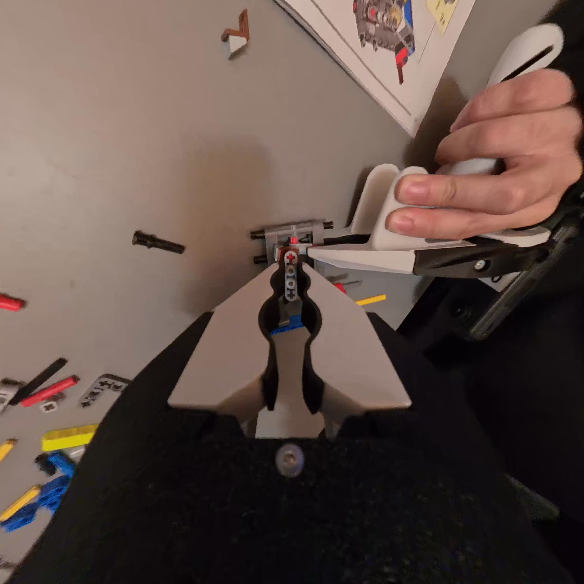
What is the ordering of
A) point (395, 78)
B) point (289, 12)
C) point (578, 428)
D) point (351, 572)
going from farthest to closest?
1. point (578, 428)
2. point (395, 78)
3. point (289, 12)
4. point (351, 572)

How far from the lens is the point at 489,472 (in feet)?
0.17

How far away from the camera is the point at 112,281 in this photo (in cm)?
13.1

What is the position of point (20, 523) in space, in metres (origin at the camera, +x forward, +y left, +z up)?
(0.151, 0.168, -0.143)

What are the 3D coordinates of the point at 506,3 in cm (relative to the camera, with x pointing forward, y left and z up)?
(18.1, -15.8, 21.3)

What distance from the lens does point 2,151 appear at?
0.314ft

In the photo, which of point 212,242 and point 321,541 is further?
point 212,242

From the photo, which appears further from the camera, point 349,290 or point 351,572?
point 349,290

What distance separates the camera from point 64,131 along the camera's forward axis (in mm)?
101

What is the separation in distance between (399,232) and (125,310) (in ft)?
0.54

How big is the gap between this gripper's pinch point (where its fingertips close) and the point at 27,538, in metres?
0.26

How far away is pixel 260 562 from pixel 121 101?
15.8 centimetres

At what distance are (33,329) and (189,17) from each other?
6.39 inches

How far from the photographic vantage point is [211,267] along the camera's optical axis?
0.504ft

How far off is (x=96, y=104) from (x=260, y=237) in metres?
0.09

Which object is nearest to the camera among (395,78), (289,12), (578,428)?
(289,12)

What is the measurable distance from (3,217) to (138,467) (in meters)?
0.12

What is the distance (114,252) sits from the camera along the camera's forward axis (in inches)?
4.97

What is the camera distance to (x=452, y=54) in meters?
0.18

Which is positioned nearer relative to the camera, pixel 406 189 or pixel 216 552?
pixel 216 552

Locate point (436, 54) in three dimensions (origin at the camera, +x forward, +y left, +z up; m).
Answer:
(0.170, -0.100, 0.165)

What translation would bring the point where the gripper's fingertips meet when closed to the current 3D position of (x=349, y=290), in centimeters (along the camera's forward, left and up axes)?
(7.0, -5.2, -1.3)

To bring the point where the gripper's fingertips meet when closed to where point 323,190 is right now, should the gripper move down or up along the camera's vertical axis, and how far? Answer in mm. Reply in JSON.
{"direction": "up", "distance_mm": 56}

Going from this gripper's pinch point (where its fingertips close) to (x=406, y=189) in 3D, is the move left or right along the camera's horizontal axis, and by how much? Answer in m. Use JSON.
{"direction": "right", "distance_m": 0.062}

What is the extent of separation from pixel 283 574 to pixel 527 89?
0.649 ft

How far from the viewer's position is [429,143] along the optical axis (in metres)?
0.20

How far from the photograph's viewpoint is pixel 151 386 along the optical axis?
6.8 cm
